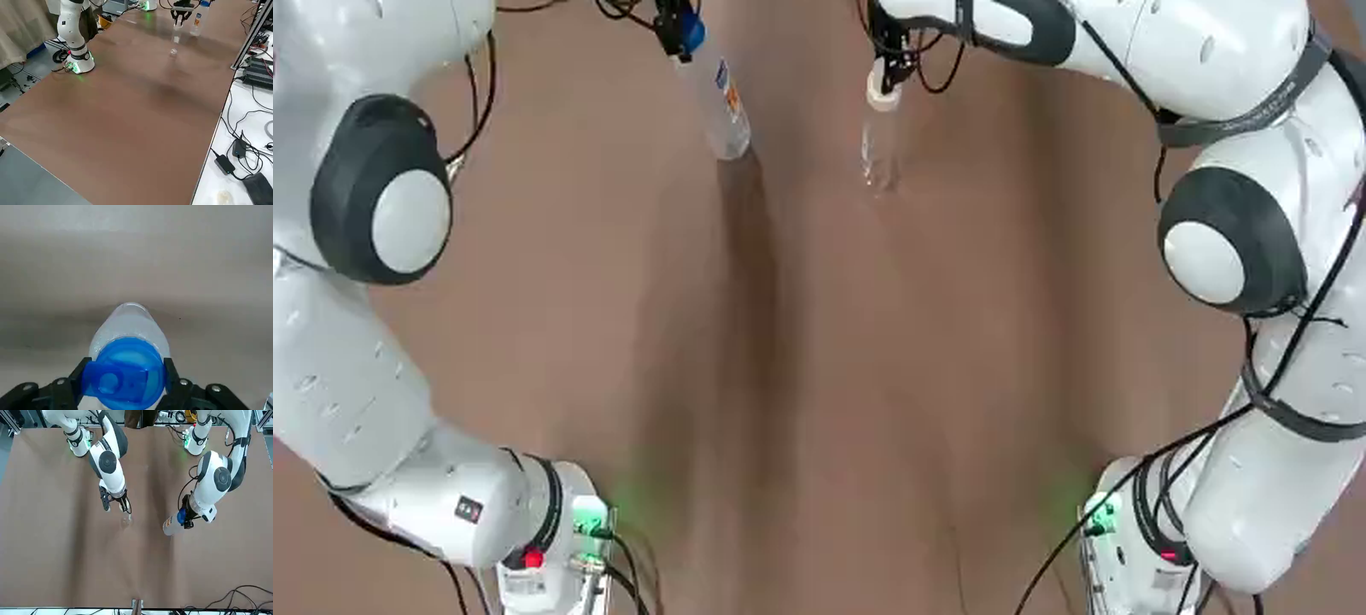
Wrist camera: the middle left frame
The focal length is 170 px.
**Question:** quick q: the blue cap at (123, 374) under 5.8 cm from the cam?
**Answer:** No.

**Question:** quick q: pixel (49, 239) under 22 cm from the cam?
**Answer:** No.

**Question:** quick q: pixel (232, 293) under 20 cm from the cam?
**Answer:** No.

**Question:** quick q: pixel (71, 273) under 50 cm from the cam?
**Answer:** Yes.

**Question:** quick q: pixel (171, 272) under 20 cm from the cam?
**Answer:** No.

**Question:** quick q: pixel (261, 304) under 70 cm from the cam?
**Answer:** Yes.

